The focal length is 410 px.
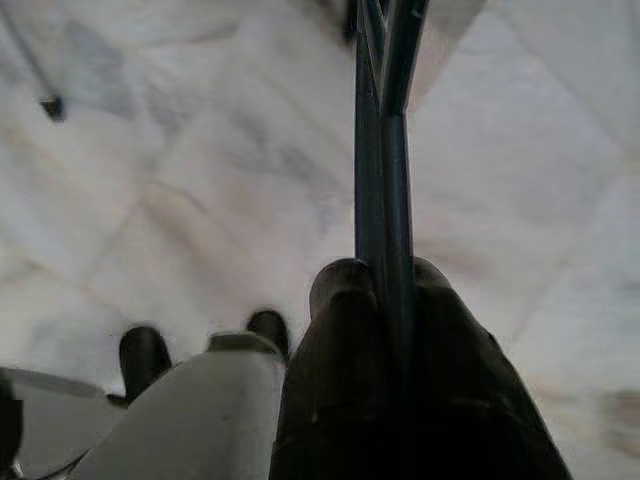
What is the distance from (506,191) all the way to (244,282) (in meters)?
0.432

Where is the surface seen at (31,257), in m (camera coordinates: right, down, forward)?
(-0.448, 0.034, 0.617)

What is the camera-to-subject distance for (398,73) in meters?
0.070

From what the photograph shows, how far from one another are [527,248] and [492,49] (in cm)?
32.2

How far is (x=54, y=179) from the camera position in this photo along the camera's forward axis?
626mm

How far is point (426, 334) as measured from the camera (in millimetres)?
68

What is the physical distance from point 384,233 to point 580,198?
2.231 feet

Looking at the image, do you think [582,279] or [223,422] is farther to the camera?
[582,279]

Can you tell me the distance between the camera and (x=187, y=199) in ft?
2.051

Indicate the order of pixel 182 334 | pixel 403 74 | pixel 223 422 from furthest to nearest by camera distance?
1. pixel 182 334
2. pixel 223 422
3. pixel 403 74

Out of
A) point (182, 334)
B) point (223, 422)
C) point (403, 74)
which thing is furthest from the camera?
point (182, 334)

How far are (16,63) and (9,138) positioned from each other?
121 millimetres

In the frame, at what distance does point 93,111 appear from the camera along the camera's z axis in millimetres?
633

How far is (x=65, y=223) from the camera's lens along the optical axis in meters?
0.622

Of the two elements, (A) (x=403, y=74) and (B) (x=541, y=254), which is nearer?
(A) (x=403, y=74)

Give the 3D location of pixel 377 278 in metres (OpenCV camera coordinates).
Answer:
(0.011, 0.009, 0.080)

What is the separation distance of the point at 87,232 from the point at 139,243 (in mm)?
83

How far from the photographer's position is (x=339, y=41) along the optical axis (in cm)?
63.7

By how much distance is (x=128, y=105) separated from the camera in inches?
24.96

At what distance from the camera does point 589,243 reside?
62.5 centimetres

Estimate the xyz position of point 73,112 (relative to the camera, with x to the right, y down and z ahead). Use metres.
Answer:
(-0.393, -0.195, 0.633)

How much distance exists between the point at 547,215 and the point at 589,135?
0.479 feet

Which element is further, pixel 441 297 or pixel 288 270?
pixel 288 270
